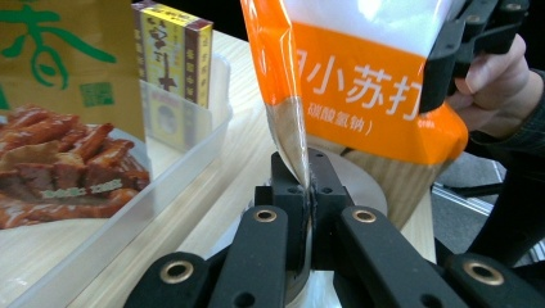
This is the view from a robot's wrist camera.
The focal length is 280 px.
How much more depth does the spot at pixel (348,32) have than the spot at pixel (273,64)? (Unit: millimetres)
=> 35 mm
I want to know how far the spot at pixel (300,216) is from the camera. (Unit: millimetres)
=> 81 mm
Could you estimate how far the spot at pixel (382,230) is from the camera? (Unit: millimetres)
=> 65 mm
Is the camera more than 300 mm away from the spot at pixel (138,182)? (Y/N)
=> N
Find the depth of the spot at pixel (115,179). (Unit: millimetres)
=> 180 mm
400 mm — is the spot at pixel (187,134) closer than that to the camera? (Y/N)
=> Y
